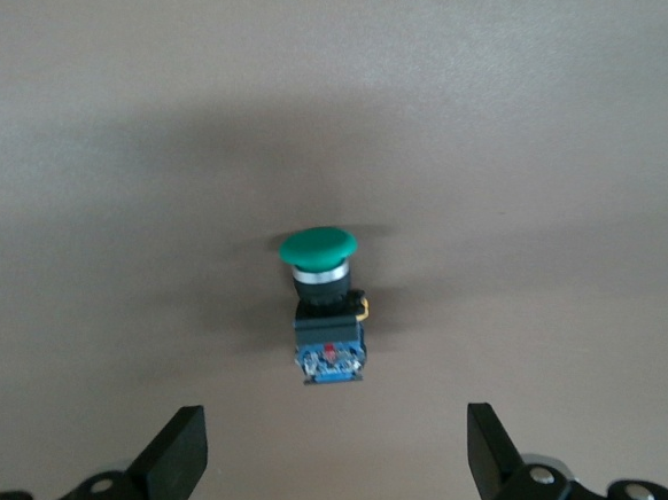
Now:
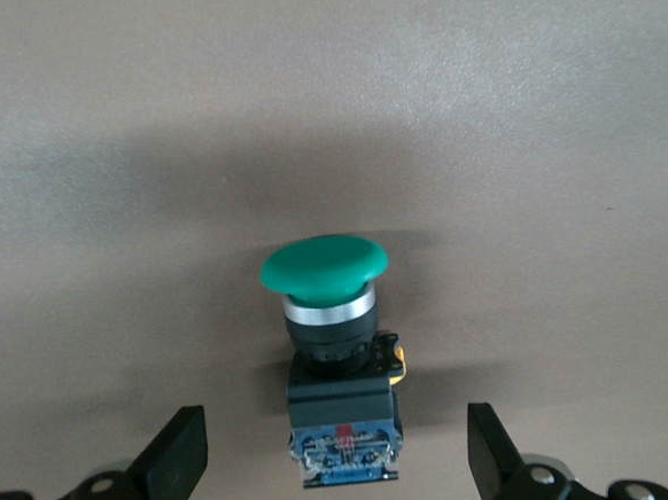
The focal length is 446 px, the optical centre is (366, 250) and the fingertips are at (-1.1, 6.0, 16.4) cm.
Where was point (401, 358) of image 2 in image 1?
[365, 305]
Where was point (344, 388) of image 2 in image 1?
[329, 322]
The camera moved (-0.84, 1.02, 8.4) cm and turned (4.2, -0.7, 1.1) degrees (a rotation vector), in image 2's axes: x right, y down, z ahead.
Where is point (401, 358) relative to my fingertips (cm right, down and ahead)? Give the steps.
Same point in image 1: (365, 305)
Lens distortion: small
Corrected for the turn = (365, 305) rotated by (-4.2, 0.7, -1.1) degrees = (372, 339)
Shift in x = 372 - 401 = -29 px
Pixels from centre = 372 - 366 = 6 px
Depth = (focal length * move right - pixels from centre * move ahead) / shift = (446 * (-0.84) - 6 * 8.4) / (-29) = (-374.64 - 50.4) / (-29) = -425.04 / (-29) = 14.7 cm
Right of the camera = (x - centre x) * depth / focal length = (401 - 366) * 14.7 / 446 = 1.2 cm
Down from the camera = (y - centre y) * depth / focal length = (358 - 250) * 14.7 / 446 = 3.6 cm
Offset = (right, down, depth) - fingertips = (1.2, 3.6, 14.7) - (-1.1, 6.0, 16.4) = (2.3, -2.4, -1.7) cm
Is that point where the fingertips would close? no
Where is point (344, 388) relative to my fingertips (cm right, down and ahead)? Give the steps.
Same point in image 1: (329, 322)
Lens distortion: small
Corrected for the turn = (329, 322) rotated by (-4.2, 0.7, -1.1) degrees = (336, 357)
Shift in y = 357 - 388 = -31 px
Pixels from centre = 357 - 250 = 107 px
Depth = (focal length * move down - pixels from centre * move ahead) / shift = (446 * 1.02 - 107 * 8.4) / (-31) = (454.92 - 898.8) / (-31) = -443.88 / (-31) = 14.3 cm
Right of the camera = (x - centre x) * depth / focal length = (344 - 366) * 14.3 / 446 = -0.7 cm
Down from the camera = (y - centre y) * depth / focal length = (388 - 250) * 14.3 / 446 = 4.4 cm
Offset = (right, down, depth) - fingertips = (-0.7, 4.4, 14.3) - (-1.1, 6.0, 16.4) = (0.4, -1.6, -2.1) cm
Is that point where the fingertips would close? maybe
